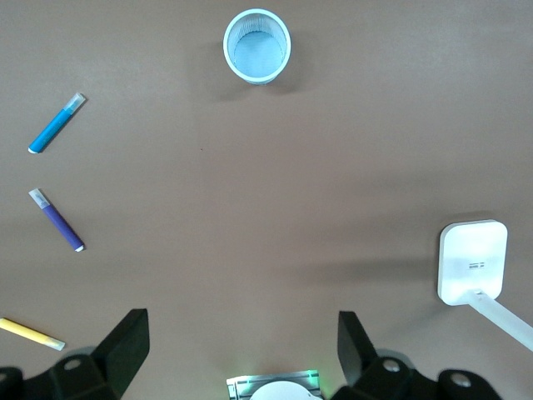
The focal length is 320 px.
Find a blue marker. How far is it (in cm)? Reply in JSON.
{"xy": [56, 124], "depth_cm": 53.8}
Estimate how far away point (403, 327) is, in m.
0.665
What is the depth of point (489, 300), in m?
0.596
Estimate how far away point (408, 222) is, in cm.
60.4
